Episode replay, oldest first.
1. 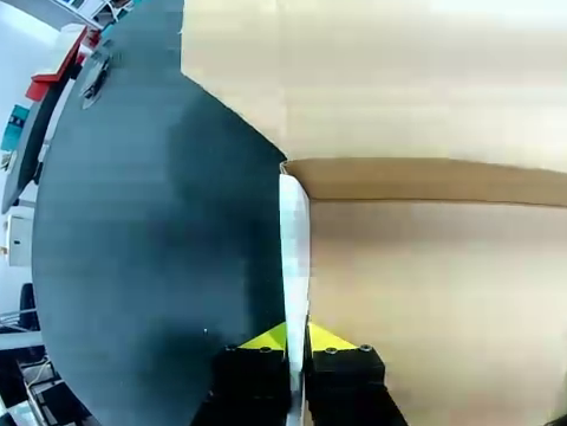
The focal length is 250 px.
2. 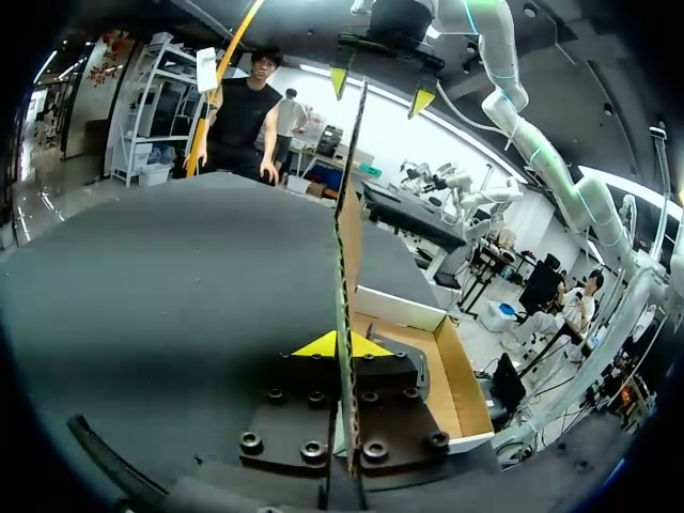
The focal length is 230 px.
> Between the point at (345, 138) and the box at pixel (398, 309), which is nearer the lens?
The box at pixel (398, 309).
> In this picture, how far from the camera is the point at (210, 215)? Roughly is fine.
14 inches.
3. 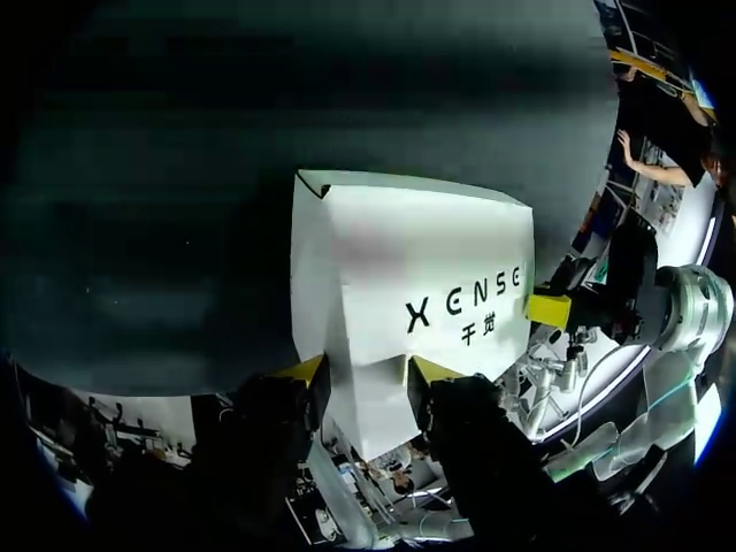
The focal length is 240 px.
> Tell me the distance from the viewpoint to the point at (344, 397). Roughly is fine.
4 inches.
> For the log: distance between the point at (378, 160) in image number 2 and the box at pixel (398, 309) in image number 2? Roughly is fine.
182 inches.
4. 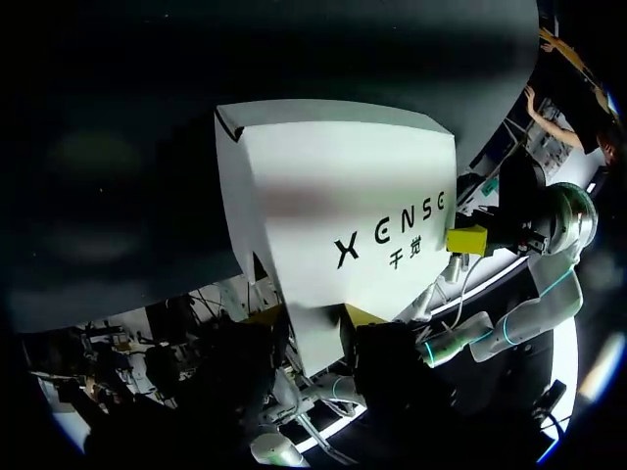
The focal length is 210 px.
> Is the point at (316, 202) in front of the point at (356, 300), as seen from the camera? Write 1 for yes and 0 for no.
1
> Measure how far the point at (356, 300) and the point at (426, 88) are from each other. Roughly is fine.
8 inches.
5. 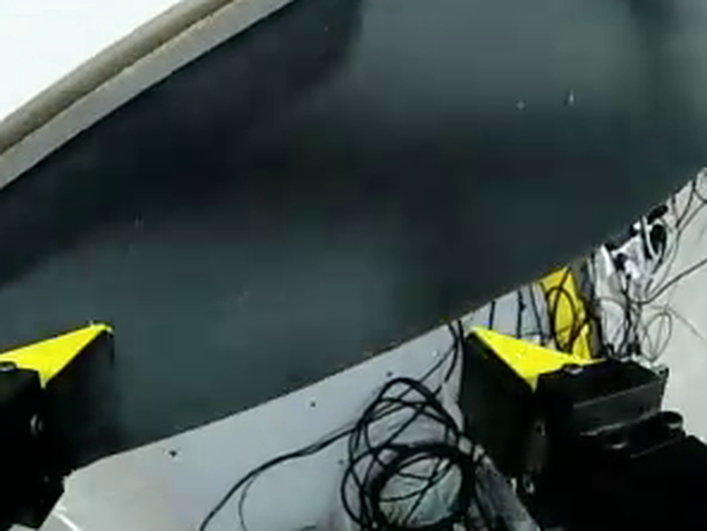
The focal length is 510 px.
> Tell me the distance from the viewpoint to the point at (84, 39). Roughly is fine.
4 inches.
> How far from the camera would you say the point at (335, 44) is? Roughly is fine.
6 inches.
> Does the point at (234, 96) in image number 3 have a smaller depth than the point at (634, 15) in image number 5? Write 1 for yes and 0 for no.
1
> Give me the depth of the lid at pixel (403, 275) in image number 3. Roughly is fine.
4 inches.
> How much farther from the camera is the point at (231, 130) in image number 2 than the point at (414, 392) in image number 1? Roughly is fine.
43 inches.
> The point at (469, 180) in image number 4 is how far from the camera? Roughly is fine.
41 inches.
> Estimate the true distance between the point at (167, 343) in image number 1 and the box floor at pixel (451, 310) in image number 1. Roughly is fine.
7 inches.
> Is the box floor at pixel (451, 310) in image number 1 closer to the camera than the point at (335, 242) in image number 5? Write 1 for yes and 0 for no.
1
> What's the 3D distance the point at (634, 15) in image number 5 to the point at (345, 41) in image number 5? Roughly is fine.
5 inches.
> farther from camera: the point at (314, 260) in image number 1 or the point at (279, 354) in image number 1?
The point at (314, 260) in image number 1.
